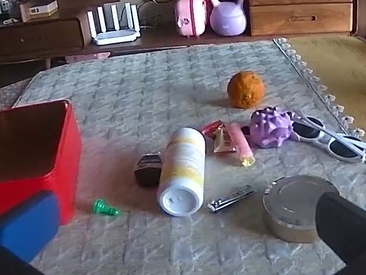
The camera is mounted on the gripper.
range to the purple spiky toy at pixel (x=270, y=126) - 460mm.
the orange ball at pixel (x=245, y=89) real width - 55mm.
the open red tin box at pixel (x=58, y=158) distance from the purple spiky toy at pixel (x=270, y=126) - 241mm.
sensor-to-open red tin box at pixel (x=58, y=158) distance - 404mm.
